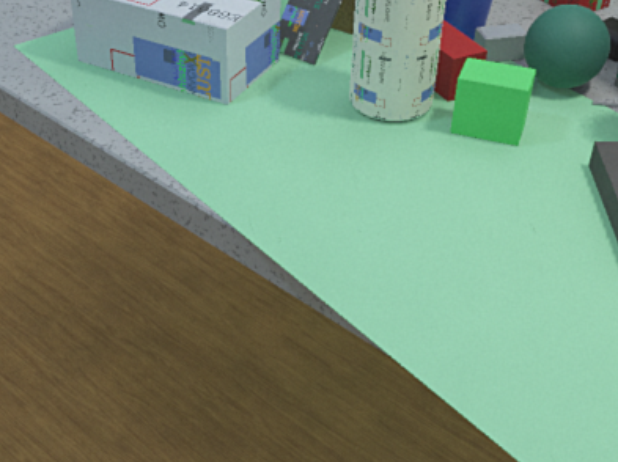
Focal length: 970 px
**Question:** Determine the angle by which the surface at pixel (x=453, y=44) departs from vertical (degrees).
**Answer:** 90

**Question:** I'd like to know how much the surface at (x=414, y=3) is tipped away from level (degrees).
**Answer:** 90

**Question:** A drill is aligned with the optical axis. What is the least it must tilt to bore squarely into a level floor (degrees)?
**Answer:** 52

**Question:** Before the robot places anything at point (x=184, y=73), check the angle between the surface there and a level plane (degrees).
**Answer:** 90

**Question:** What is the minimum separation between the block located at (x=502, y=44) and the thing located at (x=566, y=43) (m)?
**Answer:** 0.012

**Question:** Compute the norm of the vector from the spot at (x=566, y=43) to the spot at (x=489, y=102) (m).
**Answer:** 0.094

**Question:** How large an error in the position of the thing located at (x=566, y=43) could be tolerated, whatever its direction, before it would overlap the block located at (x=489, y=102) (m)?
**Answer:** 0.045

